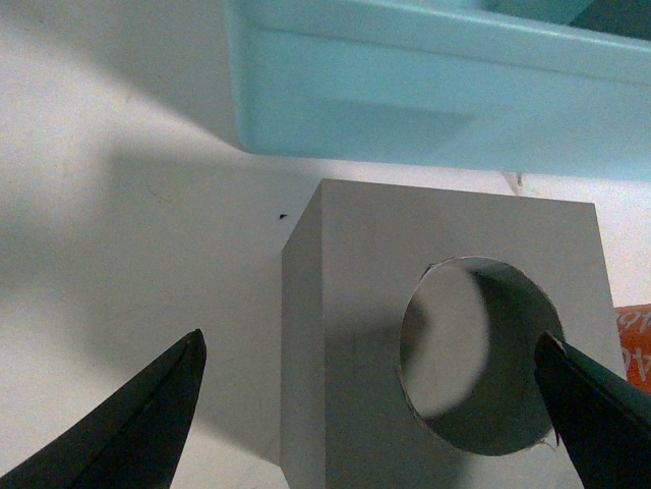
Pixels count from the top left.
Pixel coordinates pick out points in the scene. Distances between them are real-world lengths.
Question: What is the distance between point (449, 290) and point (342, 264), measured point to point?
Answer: 37 mm

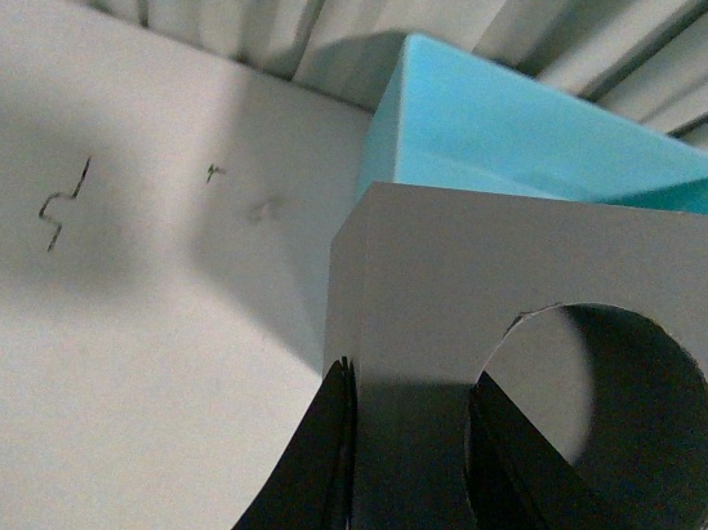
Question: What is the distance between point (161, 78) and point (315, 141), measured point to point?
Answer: 127 mm

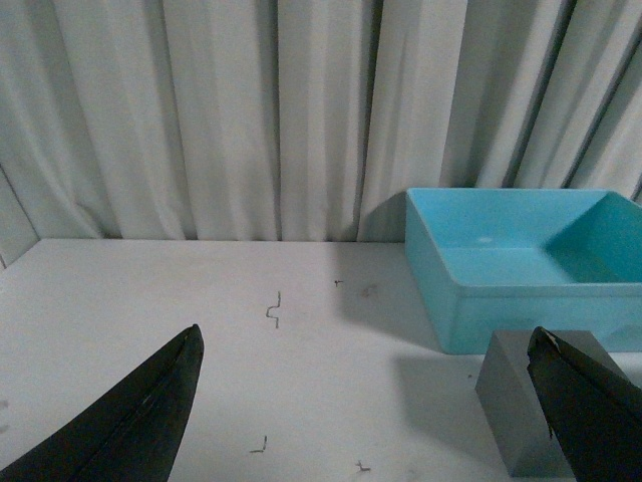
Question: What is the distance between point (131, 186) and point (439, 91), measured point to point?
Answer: 446 mm

